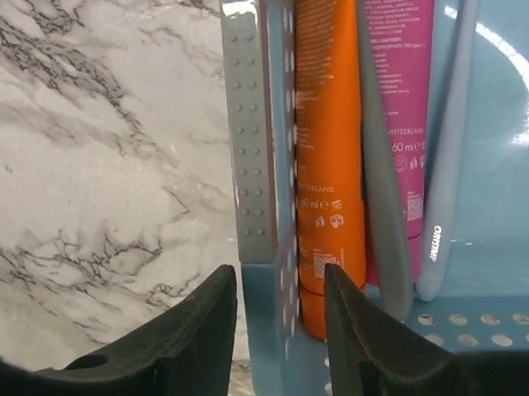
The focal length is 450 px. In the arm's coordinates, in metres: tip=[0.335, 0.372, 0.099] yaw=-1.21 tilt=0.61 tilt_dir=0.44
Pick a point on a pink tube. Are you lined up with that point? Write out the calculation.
Pink tube: at (398, 40)
Spot straight below the gripper: (280, 275)
Gap right in the image: about 0.045 m
Gap up in the image: about 0.078 m
Image right, in the arm's axes = (cos(yaw), sin(yaw)) = (cos(-1.21), sin(-1.21)) = (0.353, -0.936)
Image up, in the arm's axes = (-sin(yaw), cos(yaw)) = (0.936, 0.353)
Move = gap right * image right + gap up * image up = 0.045 * (0.353, -0.936) + 0.078 * (0.936, 0.353) = (0.089, -0.015) m
New position = tip + move = (0.335, 0.372) + (0.089, -0.015) = (0.424, 0.357) m
Length of the move = sqrt(0.089^2 + (-0.015)^2) = 0.090 m
Lined up (within 0.02 m)? 0.090 >= 0.02, so no
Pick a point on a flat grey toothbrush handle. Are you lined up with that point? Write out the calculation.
Flat grey toothbrush handle: at (383, 190)
Spot straight below the gripper: (280, 275)
Gap right in the image: about 0.038 m
Gap up in the image: about 0.020 m
Image right, in the arm's axes = (cos(yaw), sin(yaw)) = (cos(-1.21), sin(-1.21)) = (0.353, -0.936)
Image up, in the arm's axes = (-sin(yaw), cos(yaw)) = (0.936, 0.353)
Move = gap right * image right + gap up * image up = 0.038 * (0.353, -0.936) + 0.020 * (0.936, 0.353) = (0.032, -0.029) m
New position = tip + move = (0.335, 0.372) + (0.032, -0.029) = (0.367, 0.343) m
Length of the move = sqrt(0.032^2 + (-0.029)^2) = 0.043 m
Lined up (within 0.02 m)? 0.043 >= 0.02, so no
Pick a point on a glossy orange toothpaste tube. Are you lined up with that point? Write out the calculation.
Glossy orange toothpaste tube: at (328, 155)
Spot straight below the gripper: (280, 275)
Gap right in the image: about 0.016 m
Gap up in the image: about 0.034 m
Image right, in the arm's axes = (cos(yaw), sin(yaw)) = (cos(-1.21), sin(-1.21)) = (0.353, -0.936)
Image up, in the arm's axes = (-sin(yaw), cos(yaw)) = (0.936, 0.353)
Move = gap right * image right + gap up * image up = 0.016 * (0.353, -0.936) + 0.034 * (0.936, 0.353) = (0.037, -0.003) m
New position = tip + move = (0.335, 0.372) + (0.037, -0.003) = (0.372, 0.369) m
Length of the move = sqrt(0.037^2 + (-0.003)^2) = 0.037 m
Lined up (within 0.02 m)? 0.037 >= 0.02, so no
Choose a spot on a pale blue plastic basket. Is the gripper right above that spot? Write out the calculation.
Pale blue plastic basket: at (526, 323)
Spot straight below the gripper: (280, 275)
Gap right in the image: about 0.109 m
Gap up in the image: about -0.049 m
Image right, in the arm's axes = (cos(yaw), sin(yaw)) = (cos(-1.21), sin(-1.21)) = (0.353, -0.936)
Image up, in the arm's axes = (-sin(yaw), cos(yaw)) = (0.936, 0.353)
Move = gap right * image right + gap up * image up = 0.109 * (0.353, -0.936) + (-0.049) * (0.936, 0.353) = (-0.007, -0.119) m
New position = tip + move = (0.335, 0.372) + (-0.007, -0.119) = (0.328, 0.253) m
Length of the move = sqrt((-0.007)^2 + (-0.119)^2) = 0.119 m
Lined up (within 0.02 m)? 0.119 >= 0.02, so no
